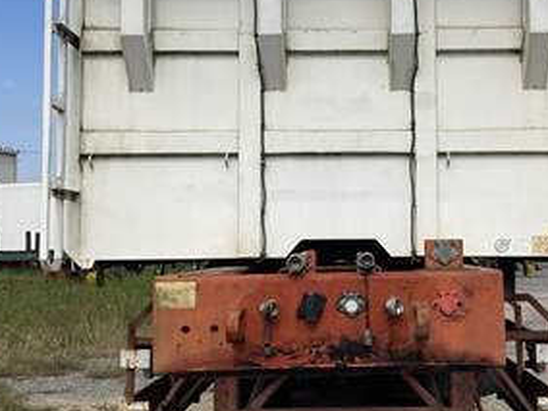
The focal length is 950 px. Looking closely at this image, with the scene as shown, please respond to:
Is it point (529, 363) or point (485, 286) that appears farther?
point (529, 363)

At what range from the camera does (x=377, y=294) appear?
445 cm

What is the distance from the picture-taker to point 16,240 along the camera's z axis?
36830 mm

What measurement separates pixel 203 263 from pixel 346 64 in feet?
4.50

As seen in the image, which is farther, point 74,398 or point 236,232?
point 74,398

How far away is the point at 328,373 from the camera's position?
4.56 metres

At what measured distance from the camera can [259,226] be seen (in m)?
5.12

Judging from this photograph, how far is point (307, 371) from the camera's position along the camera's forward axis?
178 inches

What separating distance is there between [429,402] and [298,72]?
72.9 inches

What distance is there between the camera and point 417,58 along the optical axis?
504 centimetres

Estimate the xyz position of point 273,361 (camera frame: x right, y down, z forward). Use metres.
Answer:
(0.00, 0.73, 4.50)

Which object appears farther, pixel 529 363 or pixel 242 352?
pixel 529 363

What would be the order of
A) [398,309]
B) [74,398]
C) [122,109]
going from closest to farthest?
[398,309], [122,109], [74,398]

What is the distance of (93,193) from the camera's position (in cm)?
525

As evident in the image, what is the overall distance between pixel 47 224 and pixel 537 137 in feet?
8.59

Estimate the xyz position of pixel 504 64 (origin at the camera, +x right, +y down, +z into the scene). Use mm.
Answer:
(1252, -766, 5052)

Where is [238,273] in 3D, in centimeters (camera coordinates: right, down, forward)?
(-18, 34, 495)

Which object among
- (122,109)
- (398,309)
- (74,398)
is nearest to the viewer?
(398,309)

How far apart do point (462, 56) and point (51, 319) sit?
10582mm

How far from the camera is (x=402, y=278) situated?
4.45 m

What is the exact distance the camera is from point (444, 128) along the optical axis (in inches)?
199

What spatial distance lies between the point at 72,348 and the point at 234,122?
324 inches

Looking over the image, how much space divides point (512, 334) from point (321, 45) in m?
2.00
